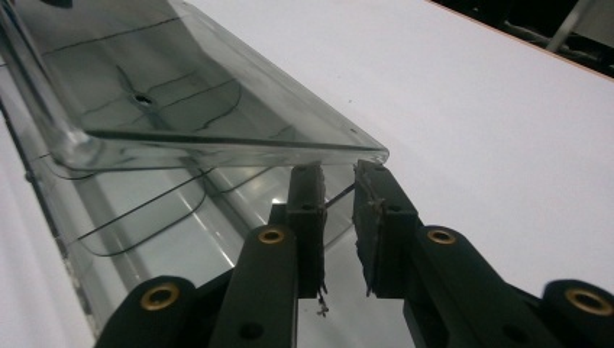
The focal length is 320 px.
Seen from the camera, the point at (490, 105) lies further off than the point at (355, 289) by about 107 millimetres.
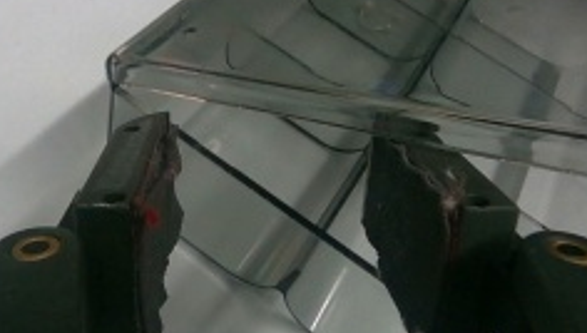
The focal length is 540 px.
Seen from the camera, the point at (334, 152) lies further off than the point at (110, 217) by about 123 millimetres.
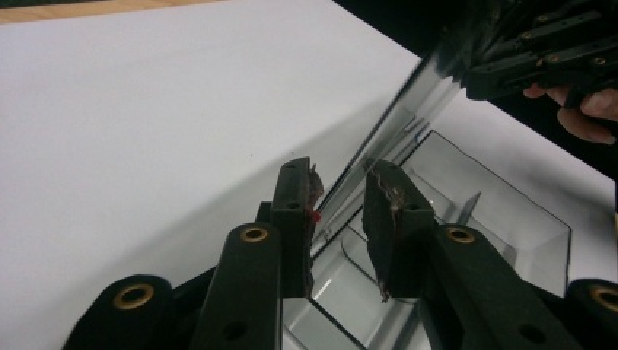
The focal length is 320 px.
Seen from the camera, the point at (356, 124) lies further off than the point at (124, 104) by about 71 millimetres.
